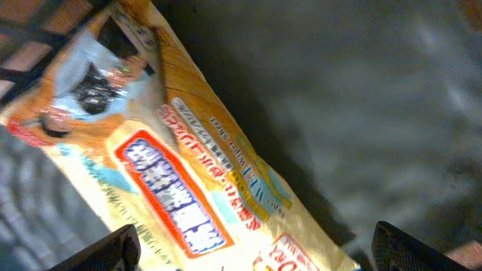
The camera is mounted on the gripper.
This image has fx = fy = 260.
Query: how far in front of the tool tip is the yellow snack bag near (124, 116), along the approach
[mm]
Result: Something like 53 mm.
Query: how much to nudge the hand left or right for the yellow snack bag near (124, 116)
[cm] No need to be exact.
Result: That's 7 cm left.
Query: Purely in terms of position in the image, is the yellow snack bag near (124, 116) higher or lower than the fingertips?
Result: In the image, the yellow snack bag near (124, 116) appears higher than the fingertips.
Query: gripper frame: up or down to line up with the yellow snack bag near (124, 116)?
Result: Shift up.
